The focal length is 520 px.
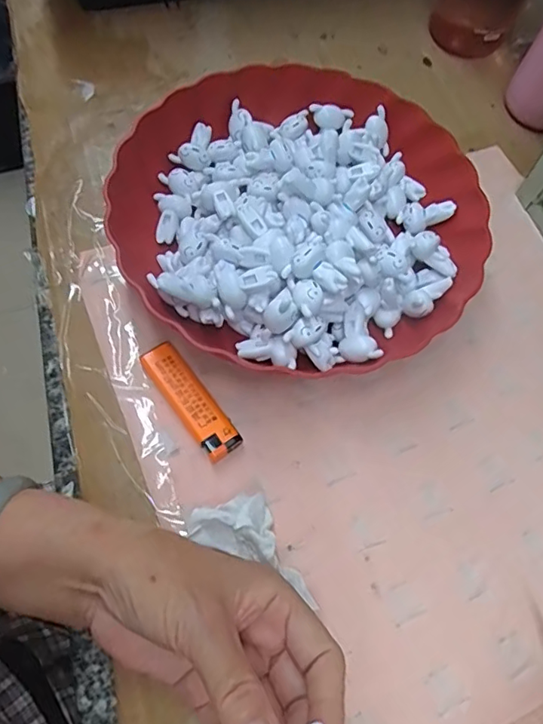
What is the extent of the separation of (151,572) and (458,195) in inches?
12.47

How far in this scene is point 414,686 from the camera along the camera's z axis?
0.897 feet

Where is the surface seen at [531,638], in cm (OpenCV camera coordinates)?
(14.4, 15.3, 28.8)

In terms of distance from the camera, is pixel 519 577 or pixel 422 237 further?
pixel 422 237

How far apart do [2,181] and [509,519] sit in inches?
54.68

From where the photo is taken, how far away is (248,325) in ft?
1.116

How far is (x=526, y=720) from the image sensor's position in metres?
0.271

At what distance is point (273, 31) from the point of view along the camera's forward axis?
1.617 feet

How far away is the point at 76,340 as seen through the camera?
34.1 centimetres

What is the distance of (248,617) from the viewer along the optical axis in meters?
0.238

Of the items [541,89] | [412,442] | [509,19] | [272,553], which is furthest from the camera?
[509,19]

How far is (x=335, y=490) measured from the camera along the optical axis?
0.311 m

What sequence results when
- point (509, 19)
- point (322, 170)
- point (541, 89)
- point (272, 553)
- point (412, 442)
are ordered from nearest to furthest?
1. point (272, 553)
2. point (412, 442)
3. point (322, 170)
4. point (541, 89)
5. point (509, 19)

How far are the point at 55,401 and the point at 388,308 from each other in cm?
22.3

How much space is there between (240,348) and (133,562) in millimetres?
139

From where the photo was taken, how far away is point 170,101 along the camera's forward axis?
1.219 feet

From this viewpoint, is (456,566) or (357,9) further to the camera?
(357,9)

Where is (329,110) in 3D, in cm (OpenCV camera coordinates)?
(4.4, -19.4, 40.1)

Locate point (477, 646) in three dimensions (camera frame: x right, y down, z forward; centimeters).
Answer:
(11.2, 15.5, 28.3)

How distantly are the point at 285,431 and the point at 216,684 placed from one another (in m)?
0.148

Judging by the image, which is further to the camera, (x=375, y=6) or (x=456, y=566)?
(x=375, y=6)

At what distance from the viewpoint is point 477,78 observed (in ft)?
1.592

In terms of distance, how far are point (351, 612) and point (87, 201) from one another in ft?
1.076
